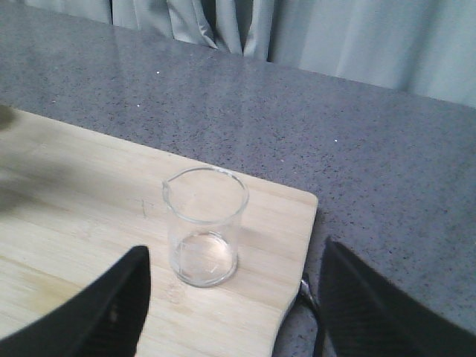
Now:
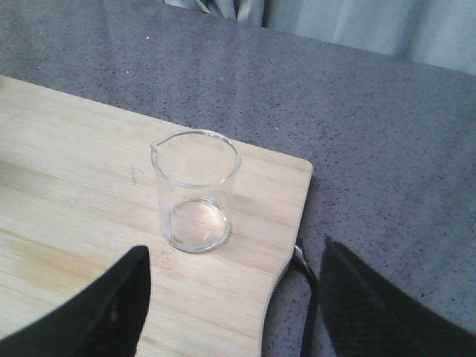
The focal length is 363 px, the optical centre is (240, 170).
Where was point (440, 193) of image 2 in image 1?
[444, 226]
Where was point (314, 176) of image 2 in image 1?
[319, 209]
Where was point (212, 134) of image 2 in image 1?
[221, 170]
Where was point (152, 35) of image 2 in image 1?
[162, 70]
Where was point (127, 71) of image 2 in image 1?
[138, 105]
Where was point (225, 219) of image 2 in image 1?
[233, 252]
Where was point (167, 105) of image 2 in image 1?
[176, 137]
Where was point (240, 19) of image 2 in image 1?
[246, 54]
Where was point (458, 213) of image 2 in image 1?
[463, 247]
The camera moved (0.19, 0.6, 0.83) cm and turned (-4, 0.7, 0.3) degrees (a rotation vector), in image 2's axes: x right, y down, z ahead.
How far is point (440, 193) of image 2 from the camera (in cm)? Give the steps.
In image 1: (444, 226)
Lens distortion: small
With the camera's turn undone = (444, 226) rotated by (4, -0.7, -0.3) degrees = (437, 199)
Shift in y = 199 − 193 = 6 px, too small to triangulate
Depth by eye ≈ 31.8 cm
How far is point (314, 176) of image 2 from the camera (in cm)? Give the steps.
In image 1: (319, 209)
Lens distortion: small
With the camera's turn undone = (319, 209) rotated by (4, -0.7, -0.3) degrees = (314, 183)
Shift in y = 183 − 176 = 7 px, too small to triangulate
Depth by eye ≈ 31.6 cm
